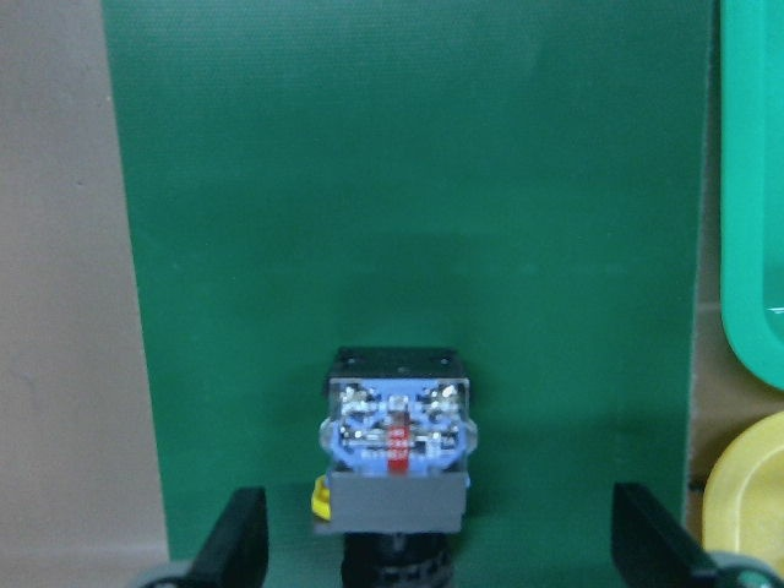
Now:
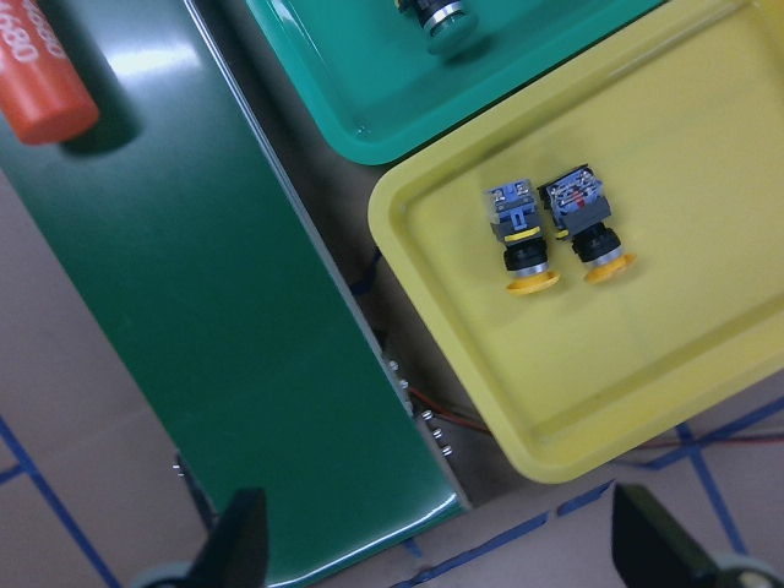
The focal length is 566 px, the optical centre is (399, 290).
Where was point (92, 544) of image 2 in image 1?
out of view
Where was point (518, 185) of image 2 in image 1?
out of view
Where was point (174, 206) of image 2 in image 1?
[450, 343]
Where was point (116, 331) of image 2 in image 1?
[196, 526]
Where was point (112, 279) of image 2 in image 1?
[239, 426]
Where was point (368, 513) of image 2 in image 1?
out of view
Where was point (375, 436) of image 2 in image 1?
out of view
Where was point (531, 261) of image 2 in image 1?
out of view
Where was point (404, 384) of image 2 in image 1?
out of view
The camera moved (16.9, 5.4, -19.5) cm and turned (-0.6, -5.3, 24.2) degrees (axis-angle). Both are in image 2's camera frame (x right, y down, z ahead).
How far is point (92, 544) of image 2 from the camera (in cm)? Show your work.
Same point in image 1: out of view, so can't triangulate
Depth by eye ≈ 46.9 cm
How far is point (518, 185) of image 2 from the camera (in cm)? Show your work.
Same point in image 1: out of view, so can't triangulate
Depth by eye ≈ 37.6 cm
